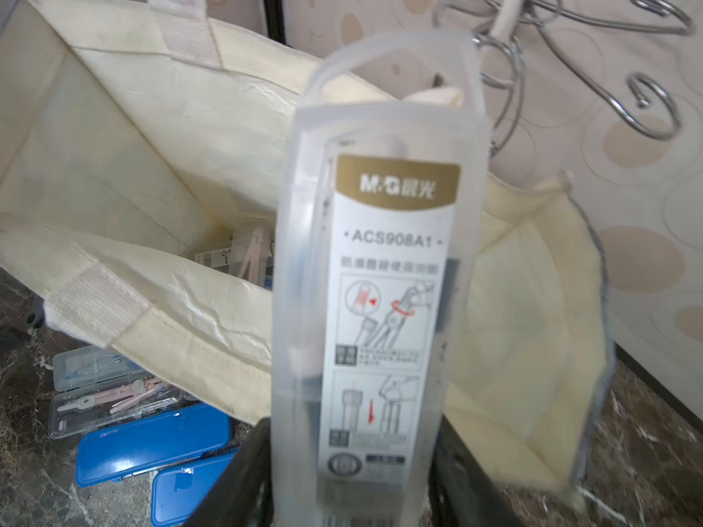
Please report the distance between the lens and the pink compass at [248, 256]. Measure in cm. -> It's 38.9 cm away.
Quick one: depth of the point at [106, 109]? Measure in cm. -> Depth: 22.6 cm.
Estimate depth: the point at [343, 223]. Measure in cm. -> Depth: 6.0 cm.
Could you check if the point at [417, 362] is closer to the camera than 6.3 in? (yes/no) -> Yes.
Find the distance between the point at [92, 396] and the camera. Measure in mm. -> 346 mm from the camera.
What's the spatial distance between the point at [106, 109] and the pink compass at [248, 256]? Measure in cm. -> 20.0 cm or so.
